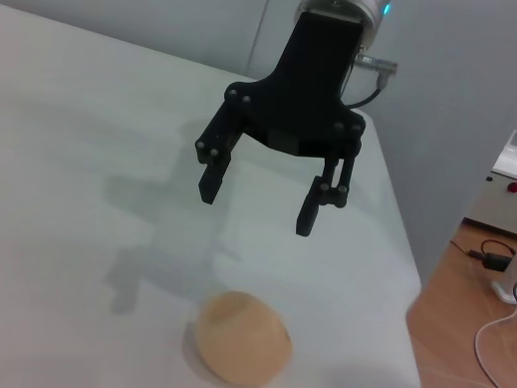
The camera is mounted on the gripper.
To move the white box at (514, 185) farther from the middle of the picture, which way would it have to go, left or right? Answer in JSON.

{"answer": "right"}

Which half of the frame is the better place to drop a tool that must not touch the part of the white box at (514, 185), left or right? Answer in JSON.

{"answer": "left"}

